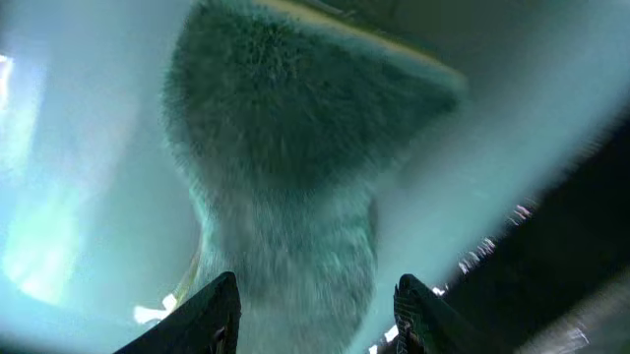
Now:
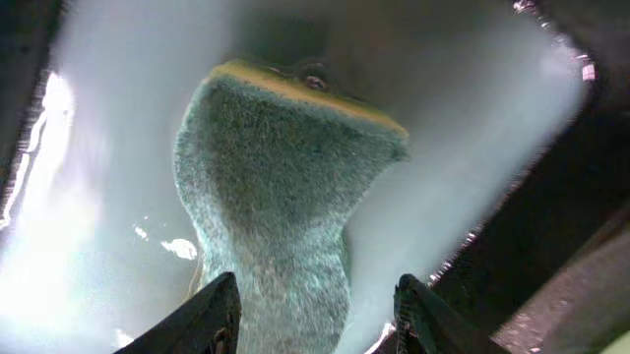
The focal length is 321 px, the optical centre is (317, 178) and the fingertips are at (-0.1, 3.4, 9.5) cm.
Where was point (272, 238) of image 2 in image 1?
[284, 211]
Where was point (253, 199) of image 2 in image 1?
[261, 161]
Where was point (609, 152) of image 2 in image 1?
out of view
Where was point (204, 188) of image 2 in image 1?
[199, 146]
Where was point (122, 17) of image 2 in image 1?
out of view
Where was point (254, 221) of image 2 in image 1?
[262, 190]
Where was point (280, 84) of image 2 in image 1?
[294, 4]
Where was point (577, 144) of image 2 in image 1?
out of view
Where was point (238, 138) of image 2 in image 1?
[239, 78]
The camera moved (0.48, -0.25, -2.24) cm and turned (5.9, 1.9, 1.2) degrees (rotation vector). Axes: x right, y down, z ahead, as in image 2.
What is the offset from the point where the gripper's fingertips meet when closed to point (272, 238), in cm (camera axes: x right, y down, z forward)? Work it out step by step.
Same point in image 1: (284, 211)
Lens distortion: small
With the camera's turn undone = (284, 211) rotated by (-5.9, -1.9, -1.2) degrees = (274, 246)
Parallax in y = 246 - 238 = 8 px, too small to triangulate
Estimated depth ≈ 10.8 cm
Right of the camera = (x - centre x) · depth / focal length = (272 - 317) · 10.8 / 321 = -1.5 cm
Down from the camera = (y - centre y) · depth / focal length = (238 - 178) · 10.8 / 321 = 2.0 cm
Offset = (right, down, depth) - fingertips = (-1.5, 2.0, 10.8) - (-0.1, 3.4, 9.5) = (-1.4, -1.4, 1.3) cm
Between the fingers? no
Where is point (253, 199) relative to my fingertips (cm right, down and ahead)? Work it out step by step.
Same point in image 1: (261, 161)
Lens distortion: small
With the camera's turn undone = (261, 161) rotated by (-5.9, -1.9, -1.2) degrees = (250, 195)
Parallax in y = 195 - 199 = -4 px, too small to triangulate
Estimated depth ≈ 10.2 cm
Right of the camera = (x - centre x) · depth / focal length = (253 - 317) · 10.2 / 321 = -2.0 cm
Down from the camera = (y - centre y) · depth / focal length = (199 - 178) · 10.2 / 321 = 0.7 cm
Offset = (right, down, depth) - fingertips = (-2.0, 0.7, 10.2) - (-0.1, 3.4, 9.5) = (-1.9, -2.7, 0.7) cm
Between the fingers? no
